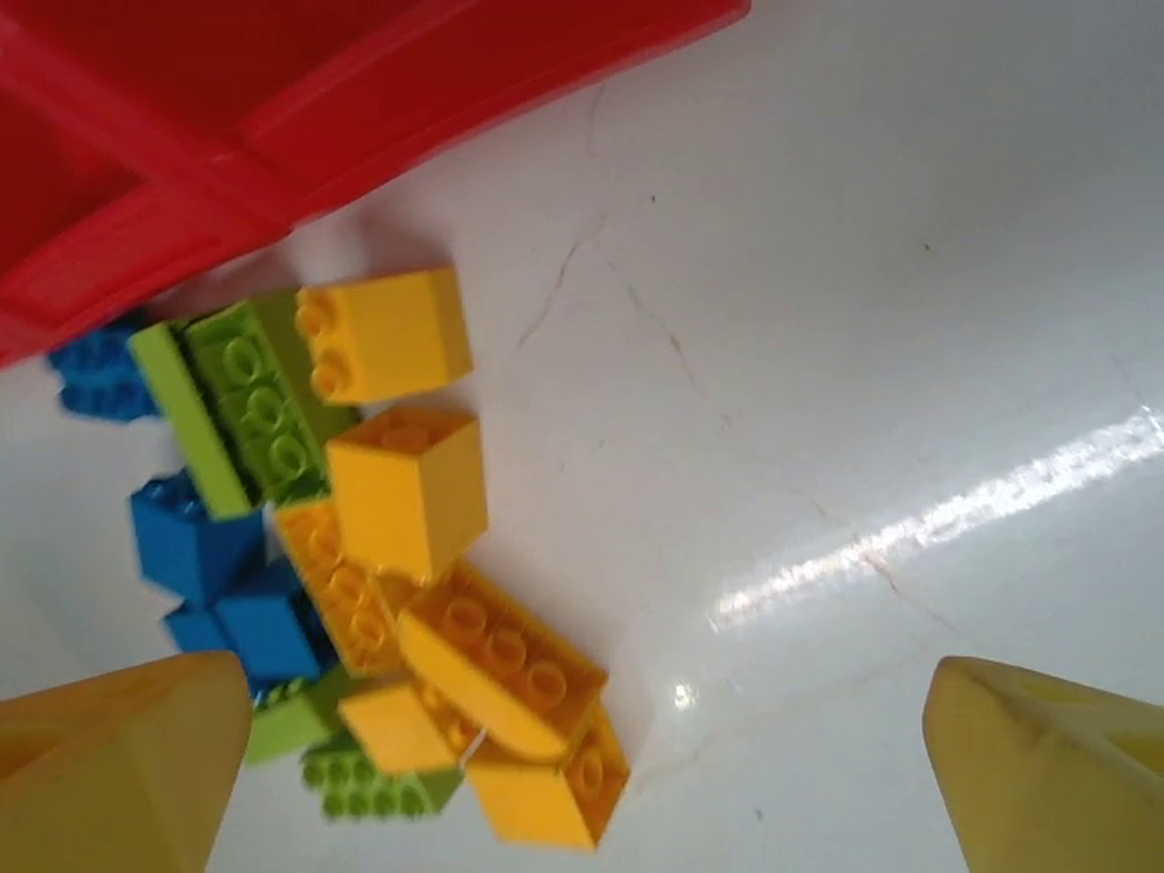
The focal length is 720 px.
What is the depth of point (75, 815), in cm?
6.4
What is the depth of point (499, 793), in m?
0.23
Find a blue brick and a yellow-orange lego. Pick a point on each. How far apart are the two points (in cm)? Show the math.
Blue brick: at (195, 555), depth ≈ 24.8 cm
Yellow-orange lego: at (386, 337), depth ≈ 18.9 cm
Difference across the image ≈ 10.7 cm
Depth difference = 24.8 - 18.9 = 5.9 cm
Straight-line distance = sqrt(difference across the image^2 + depth difference^2) = sqrt(10.7^2 + 5.9^2) = 12.2 cm
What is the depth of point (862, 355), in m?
0.16
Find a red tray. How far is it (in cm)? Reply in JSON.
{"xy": [175, 128], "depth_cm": 14.6}
